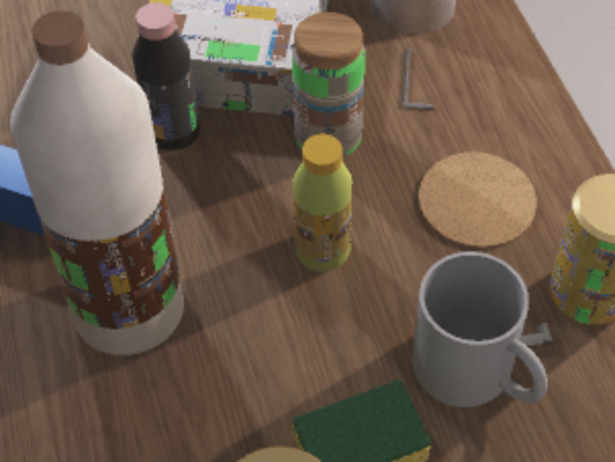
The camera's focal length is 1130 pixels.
Give an estimate of the distance between the spot at pixel [460, 174] and the bottle located at [166, 78]. Measure in centimetres.
27.0
i need the depth for the bottle located at [166, 78]
Measure in centimetres.
95.4
What's the camera depth reading for the coaster located at [477, 201]? Measure in centimetres.
98.6
Which of these is closer to the viewer: the spot at pixel [262, 436] or the spot at pixel [268, 154]?
spot at pixel [262, 436]
What distance separates the spot at pixel [19, 195] from the coaster located at [477, 201]? Measure in centimetres.
38.3
From this vantage point, how far off is the spot at pixel [50, 82]? Measure in centimetres.
69.6
How far away from the viewer does the spot at pixel [460, 174] sit? Measure in centimetres.
100.3
